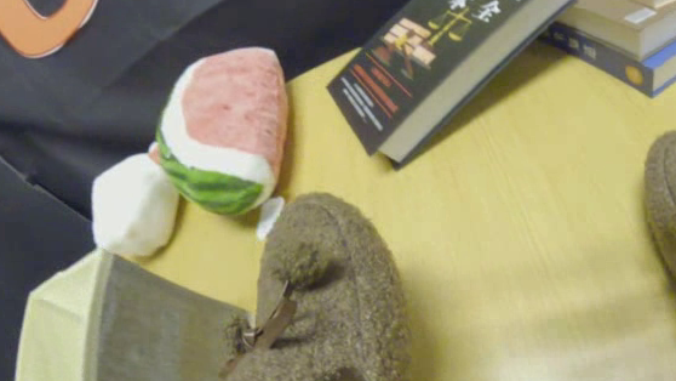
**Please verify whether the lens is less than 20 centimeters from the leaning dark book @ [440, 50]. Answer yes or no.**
no

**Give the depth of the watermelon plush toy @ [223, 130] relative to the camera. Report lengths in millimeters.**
The camera is 391 millimeters from the watermelon plush toy @ [223, 130].

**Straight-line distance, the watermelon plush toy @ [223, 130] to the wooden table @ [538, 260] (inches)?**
Looks like 12.8 inches.

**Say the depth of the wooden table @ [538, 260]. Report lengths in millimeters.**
I'd estimate 239 millimeters.

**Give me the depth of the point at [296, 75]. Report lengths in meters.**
The camera is 0.705 meters from the point at [296, 75].

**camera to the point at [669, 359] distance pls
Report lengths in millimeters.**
Roughly 141 millimeters.

